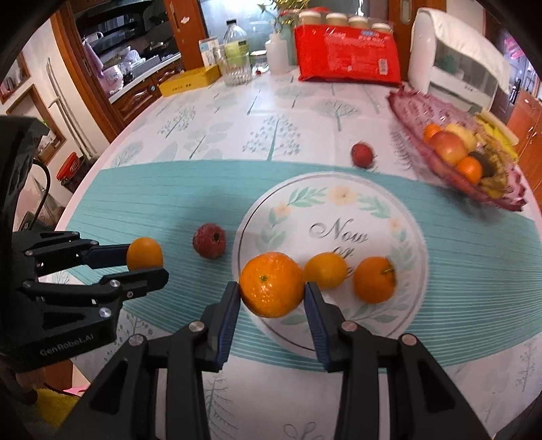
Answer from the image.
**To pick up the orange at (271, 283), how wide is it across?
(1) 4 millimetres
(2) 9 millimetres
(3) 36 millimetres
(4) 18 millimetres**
3

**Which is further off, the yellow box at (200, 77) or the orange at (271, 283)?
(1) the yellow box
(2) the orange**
1

